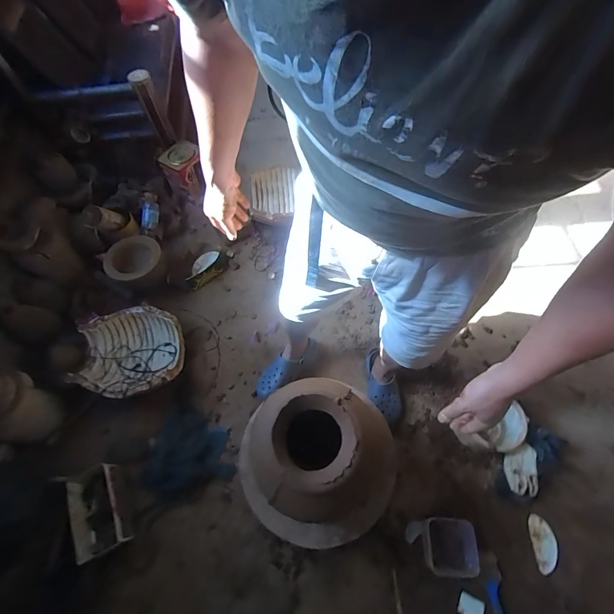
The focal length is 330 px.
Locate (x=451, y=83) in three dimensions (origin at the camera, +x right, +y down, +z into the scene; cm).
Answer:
(7.2, -11.1, 16.6)

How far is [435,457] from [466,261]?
820mm

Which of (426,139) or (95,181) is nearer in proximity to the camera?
(426,139)

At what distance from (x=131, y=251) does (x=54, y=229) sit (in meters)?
0.326

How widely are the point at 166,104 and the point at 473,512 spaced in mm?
1946

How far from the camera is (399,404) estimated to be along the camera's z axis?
1.144 metres

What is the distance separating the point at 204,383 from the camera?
4.084 ft

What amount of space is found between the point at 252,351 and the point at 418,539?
0.802 metres

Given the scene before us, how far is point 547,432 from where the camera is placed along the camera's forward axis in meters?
1.009

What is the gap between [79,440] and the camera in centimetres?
113.8

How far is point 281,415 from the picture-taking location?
2.020 ft

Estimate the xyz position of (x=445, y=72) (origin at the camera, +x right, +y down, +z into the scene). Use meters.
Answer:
(0.068, -0.115, 0.164)

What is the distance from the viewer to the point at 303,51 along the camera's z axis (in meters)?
0.200

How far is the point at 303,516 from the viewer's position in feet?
2.159

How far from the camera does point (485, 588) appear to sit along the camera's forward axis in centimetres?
92.4

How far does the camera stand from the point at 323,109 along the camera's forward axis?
0.789ft

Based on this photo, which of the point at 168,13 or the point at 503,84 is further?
the point at 168,13

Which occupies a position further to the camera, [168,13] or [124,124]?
[168,13]

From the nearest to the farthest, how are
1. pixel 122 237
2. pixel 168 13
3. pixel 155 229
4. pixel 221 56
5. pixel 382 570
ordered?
1. pixel 221 56
2. pixel 382 570
3. pixel 122 237
4. pixel 155 229
5. pixel 168 13

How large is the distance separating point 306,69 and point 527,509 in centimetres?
126.6

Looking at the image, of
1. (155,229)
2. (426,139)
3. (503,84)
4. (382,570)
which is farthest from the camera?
(155,229)

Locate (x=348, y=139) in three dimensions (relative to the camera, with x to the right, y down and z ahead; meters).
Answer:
(0.031, -0.128, 0.254)

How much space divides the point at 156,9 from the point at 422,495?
2.519 metres
